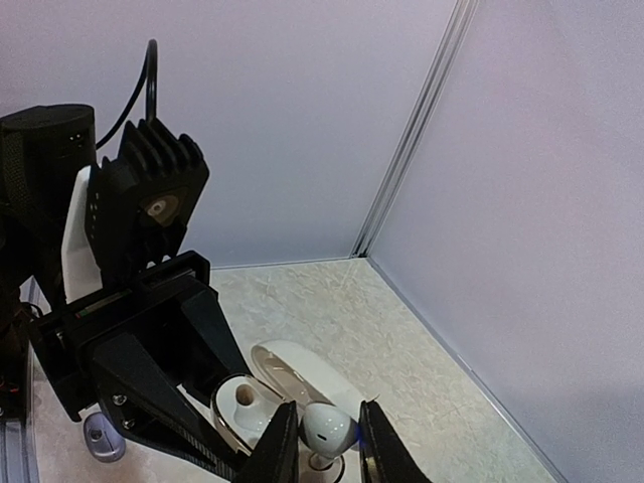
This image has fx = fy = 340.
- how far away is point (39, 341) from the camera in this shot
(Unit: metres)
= 0.105
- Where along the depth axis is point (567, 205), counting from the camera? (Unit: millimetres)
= 471
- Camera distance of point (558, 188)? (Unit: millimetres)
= 482
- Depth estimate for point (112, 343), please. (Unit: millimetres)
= 113
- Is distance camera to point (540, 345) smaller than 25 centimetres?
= no
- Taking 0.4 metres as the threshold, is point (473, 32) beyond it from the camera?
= yes
